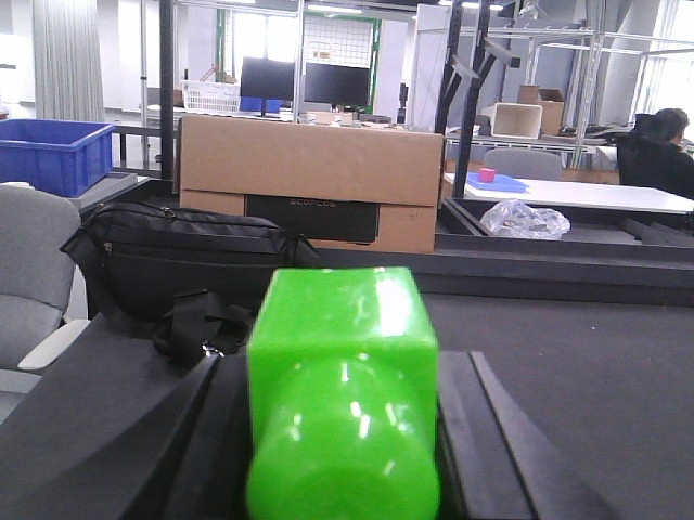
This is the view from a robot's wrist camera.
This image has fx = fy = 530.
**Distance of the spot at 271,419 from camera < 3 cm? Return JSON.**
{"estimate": false}

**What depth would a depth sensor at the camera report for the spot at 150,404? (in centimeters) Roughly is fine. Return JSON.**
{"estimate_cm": 59}

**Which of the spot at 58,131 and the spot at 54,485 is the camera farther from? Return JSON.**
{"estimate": "spot at 58,131"}

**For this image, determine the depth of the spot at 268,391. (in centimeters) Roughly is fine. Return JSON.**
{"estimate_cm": 8}

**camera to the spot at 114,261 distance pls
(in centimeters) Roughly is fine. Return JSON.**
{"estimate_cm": 76}

